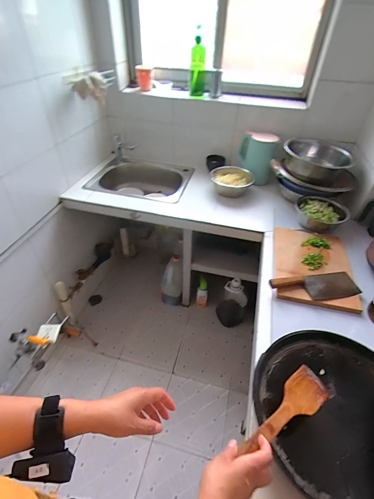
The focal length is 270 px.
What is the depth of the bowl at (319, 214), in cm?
110.5
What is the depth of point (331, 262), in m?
0.91
